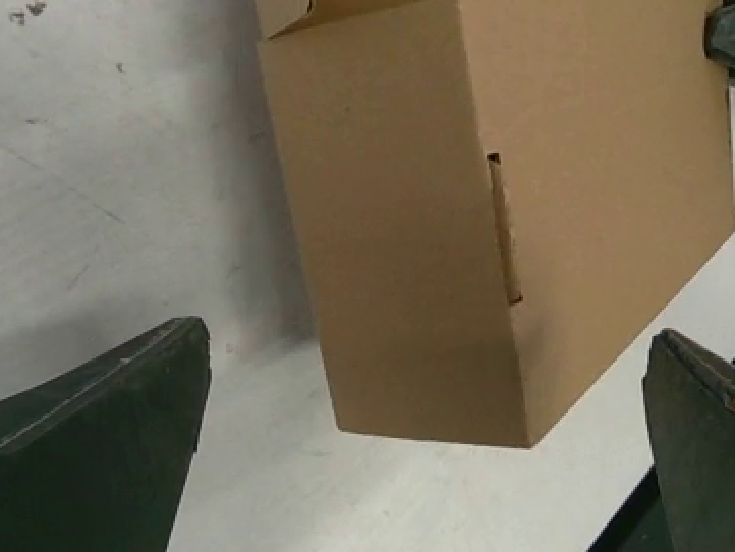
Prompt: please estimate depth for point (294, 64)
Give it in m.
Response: 0.164 m

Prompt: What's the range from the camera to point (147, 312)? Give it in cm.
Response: 19.5 cm

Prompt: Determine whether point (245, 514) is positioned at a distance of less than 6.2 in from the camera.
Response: no

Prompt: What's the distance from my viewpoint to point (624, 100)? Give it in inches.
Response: 7.8 in

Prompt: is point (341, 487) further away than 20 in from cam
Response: no

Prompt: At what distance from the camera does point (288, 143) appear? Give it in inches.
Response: 6.7 in

